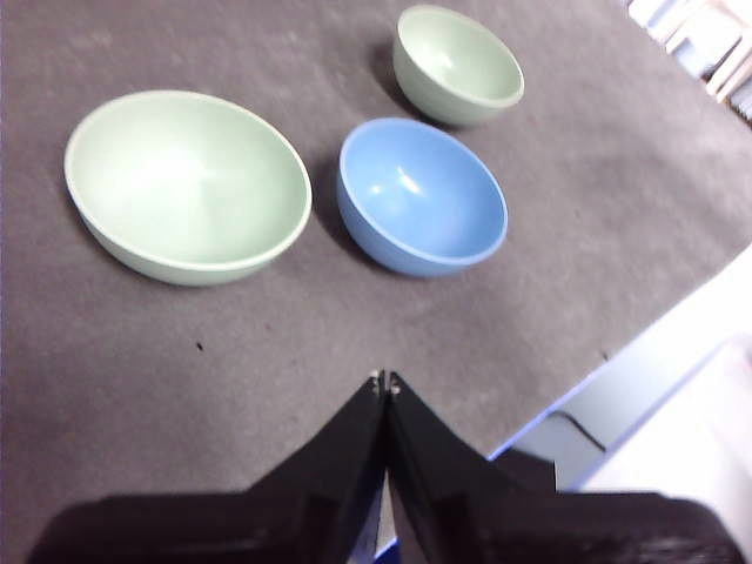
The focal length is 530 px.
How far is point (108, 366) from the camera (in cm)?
29.4
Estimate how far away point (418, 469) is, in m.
0.085
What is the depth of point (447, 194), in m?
0.451
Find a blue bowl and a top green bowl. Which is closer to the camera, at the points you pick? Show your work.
Blue bowl: at (421, 202), depth: about 45.1 cm
Top green bowl: at (455, 69), depth: about 57.5 cm
Compare the depths: 45.1 < 57.5
Answer: blue bowl
